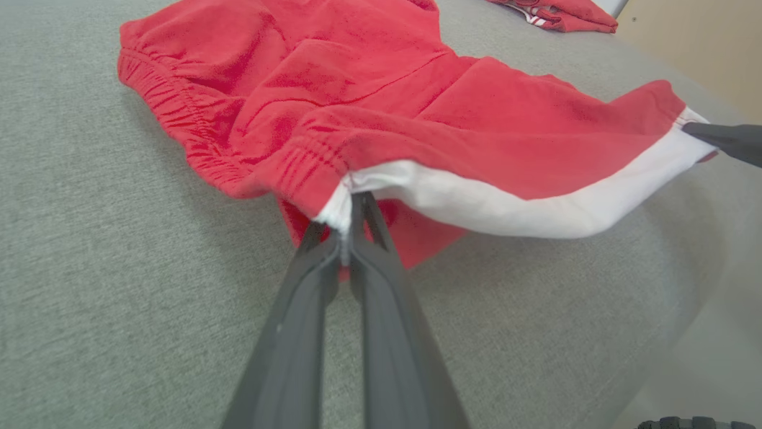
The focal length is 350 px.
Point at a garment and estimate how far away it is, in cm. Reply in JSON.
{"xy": [340, 79], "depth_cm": 23.8}
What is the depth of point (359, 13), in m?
0.30
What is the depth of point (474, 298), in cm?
17.4
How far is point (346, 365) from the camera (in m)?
0.14
